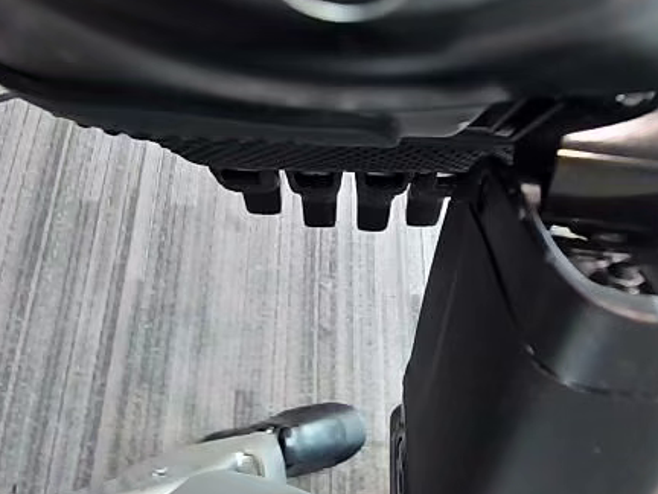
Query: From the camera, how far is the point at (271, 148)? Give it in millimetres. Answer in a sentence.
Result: The point at (271, 148) appears at a camera distance of 75 millimetres.
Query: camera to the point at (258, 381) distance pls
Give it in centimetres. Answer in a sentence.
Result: The point at (258, 381) sits 55.9 centimetres from the camera.
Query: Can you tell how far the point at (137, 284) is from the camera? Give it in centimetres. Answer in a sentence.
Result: The point at (137, 284) sits 57.1 centimetres from the camera.
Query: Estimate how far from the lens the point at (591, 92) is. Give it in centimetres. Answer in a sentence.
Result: Looking through the camera, the point at (591, 92) is about 5.0 centimetres away.
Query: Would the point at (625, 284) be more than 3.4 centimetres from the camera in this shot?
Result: Yep
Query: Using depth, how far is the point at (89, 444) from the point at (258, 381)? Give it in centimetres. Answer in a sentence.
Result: Between the point at (89, 444) and the point at (258, 381), the distance is 19.1 centimetres.
